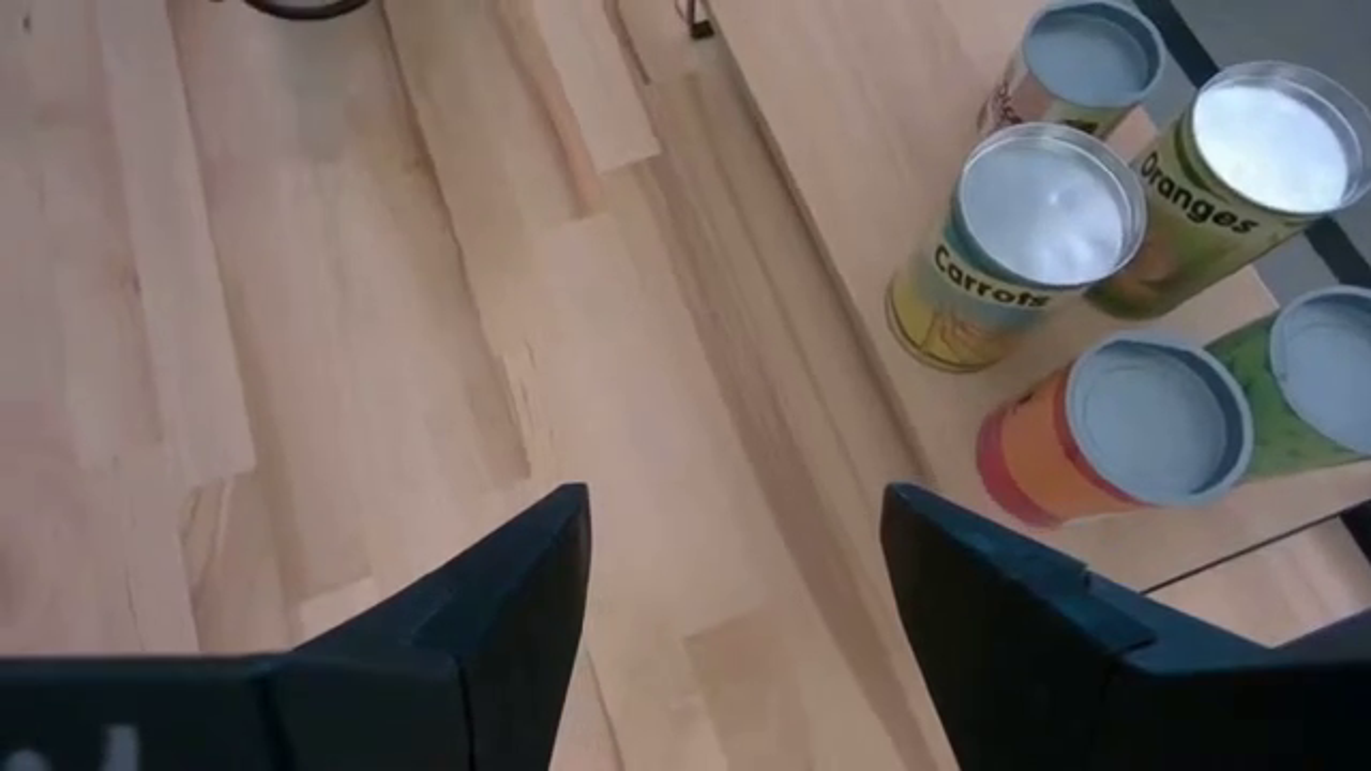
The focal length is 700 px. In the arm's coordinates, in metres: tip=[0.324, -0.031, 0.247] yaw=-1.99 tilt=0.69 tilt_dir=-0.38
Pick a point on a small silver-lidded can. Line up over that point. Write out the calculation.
Small silver-lidded can: at (1082, 71)
Where the gripper would land: (719, 593)
Error right in the image ≈ 0.171 m
Error up in the image ≈ 0.228 m
Image right, in the arm's axes = (cos(yaw), sin(yaw)) = (cos(-1.99), sin(-1.99)) = (-0.407, -0.913)
Image up, in the arm's axes = (-sin(yaw), cos(yaw)) = (0.913, -0.407)
Move = error right · image right + error up · image up = 0.171 · (-0.407, -0.913) + 0.228 · (0.913, -0.407) = (0.139, -0.249) m
New position = tip + move = (0.324, -0.031) + (0.139, -0.249) = (0.463, -0.280) m
Length of the move = √(0.139² + (-0.249)²) = 0.285 m
Lined up before the move (within 0.02 m)? 0.285 ≥ 0.02, so no
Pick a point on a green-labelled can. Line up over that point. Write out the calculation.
Green-labelled can: at (1297, 356)
Where the gripper would land: (719, 593)
Error right in the image ≈ 0.214 m
Error up in the image ≈ 0.078 m
Image right, in the arm's axes = (cos(yaw), sin(yaw)) = (cos(-1.99), sin(-1.99)) = (-0.407, -0.913)
Image up, in the arm's axes = (-sin(yaw), cos(yaw)) = (0.913, -0.407)
Move = error right · image right + error up · image up = 0.214 · (-0.407, -0.913) + 0.078 · (0.913, -0.407) = (-0.016, -0.227) m
New position = tip + move = (0.324, -0.031) + (-0.016, -0.227) = (0.308, -0.258) m
Length of the move = √((-0.016)² + (-0.227)²) = 0.228 m
Lined up before the move (within 0.02 m)? 0.228 ≥ 0.02, so no
